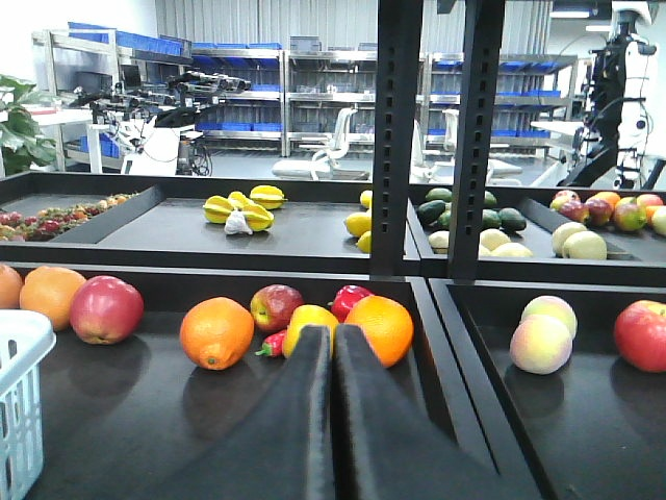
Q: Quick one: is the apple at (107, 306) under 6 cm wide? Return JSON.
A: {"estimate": false}
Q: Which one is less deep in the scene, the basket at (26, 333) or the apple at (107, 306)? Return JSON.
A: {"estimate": "basket"}
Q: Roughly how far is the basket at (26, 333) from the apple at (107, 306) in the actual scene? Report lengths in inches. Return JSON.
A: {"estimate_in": 9}
